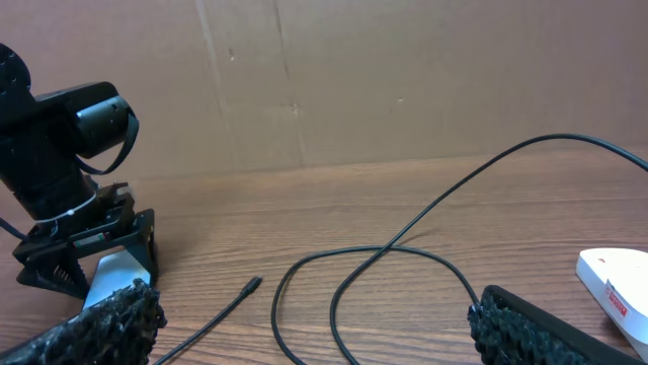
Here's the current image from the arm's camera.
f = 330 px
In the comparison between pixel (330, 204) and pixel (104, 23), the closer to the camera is pixel (330, 204).
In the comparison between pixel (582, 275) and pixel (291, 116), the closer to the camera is pixel (582, 275).
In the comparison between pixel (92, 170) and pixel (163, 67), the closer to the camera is pixel (92, 170).
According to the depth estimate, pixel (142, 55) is 619 millimeters from the camera.
